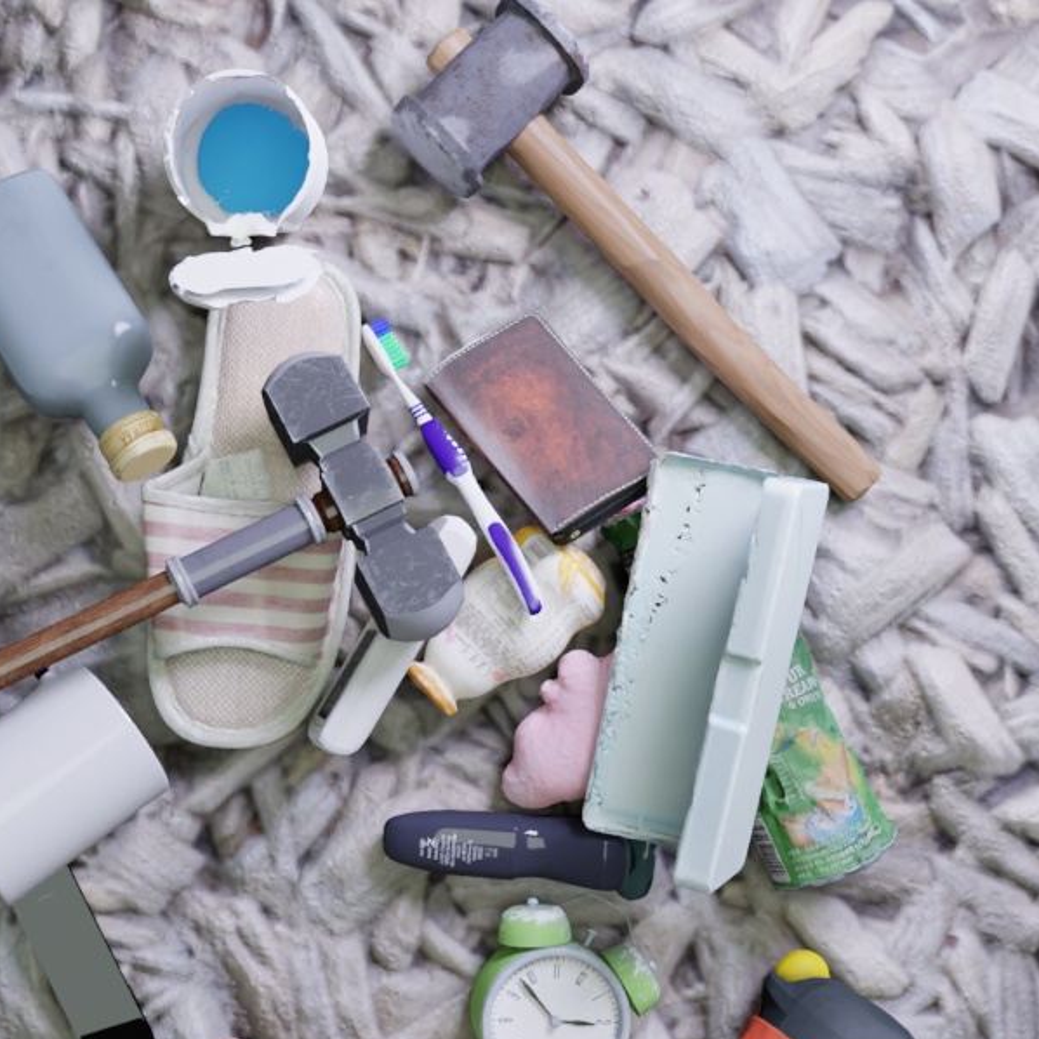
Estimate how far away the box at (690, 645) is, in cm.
77.5
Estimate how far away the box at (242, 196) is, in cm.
77.1
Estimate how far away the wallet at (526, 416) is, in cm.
81.9
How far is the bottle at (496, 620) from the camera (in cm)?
83.0
